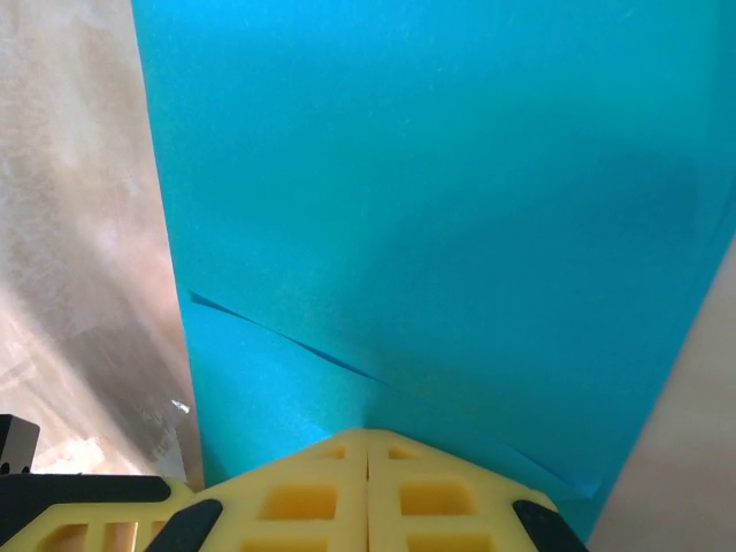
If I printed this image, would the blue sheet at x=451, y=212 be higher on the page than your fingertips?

Yes.

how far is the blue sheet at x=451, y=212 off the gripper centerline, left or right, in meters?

Should be 0.012 m right.

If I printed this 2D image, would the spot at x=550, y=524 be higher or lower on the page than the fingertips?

The spot at x=550, y=524 is lower in the 2D image.

